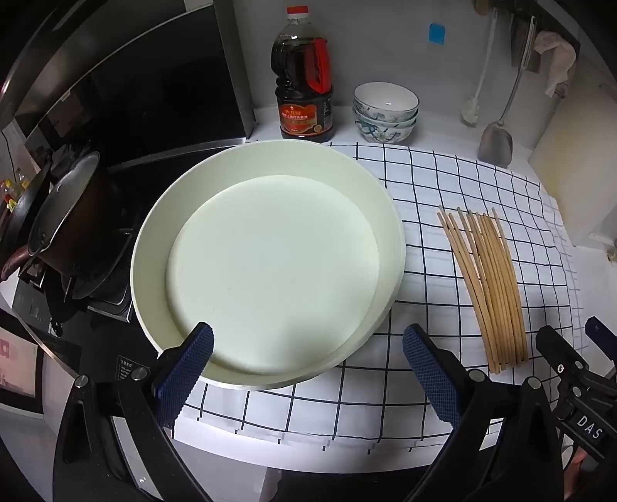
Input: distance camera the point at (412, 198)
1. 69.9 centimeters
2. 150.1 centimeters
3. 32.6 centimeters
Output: 3. 32.6 centimeters
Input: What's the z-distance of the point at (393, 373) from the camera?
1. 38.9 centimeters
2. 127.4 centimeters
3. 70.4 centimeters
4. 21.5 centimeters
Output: 4. 21.5 centimeters
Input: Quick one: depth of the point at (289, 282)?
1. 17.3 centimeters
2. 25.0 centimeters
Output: 2. 25.0 centimeters
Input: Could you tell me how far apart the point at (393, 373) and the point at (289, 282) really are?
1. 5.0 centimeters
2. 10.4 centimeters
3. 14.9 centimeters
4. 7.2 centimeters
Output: 3. 14.9 centimeters
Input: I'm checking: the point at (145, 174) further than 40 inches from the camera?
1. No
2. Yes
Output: 1. No
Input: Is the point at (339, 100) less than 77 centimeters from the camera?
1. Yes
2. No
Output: 1. Yes
